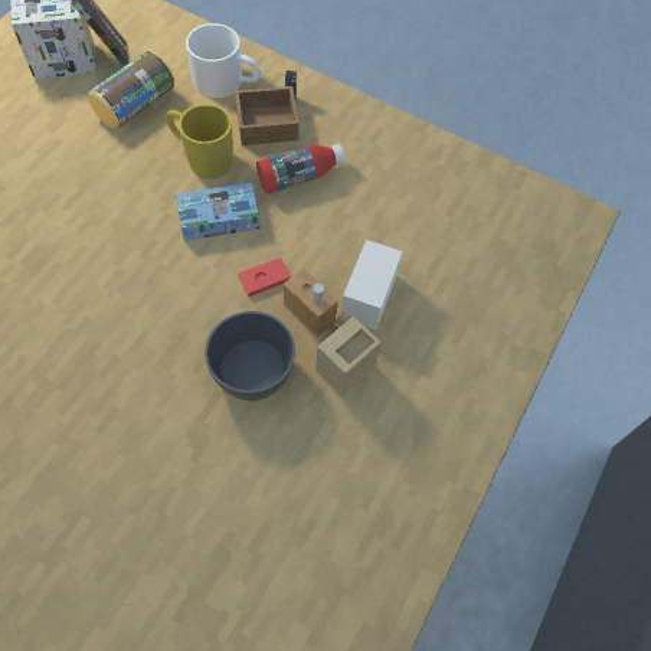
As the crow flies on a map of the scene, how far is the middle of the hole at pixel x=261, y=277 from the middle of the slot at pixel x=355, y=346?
18 cm
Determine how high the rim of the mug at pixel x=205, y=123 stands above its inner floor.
8 cm
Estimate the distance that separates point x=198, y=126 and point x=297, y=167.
16 cm
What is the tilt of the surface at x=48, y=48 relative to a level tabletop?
90°
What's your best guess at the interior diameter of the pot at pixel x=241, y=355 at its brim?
10 cm
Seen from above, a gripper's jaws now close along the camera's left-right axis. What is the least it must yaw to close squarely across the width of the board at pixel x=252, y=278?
60°
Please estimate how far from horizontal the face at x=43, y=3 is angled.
0°
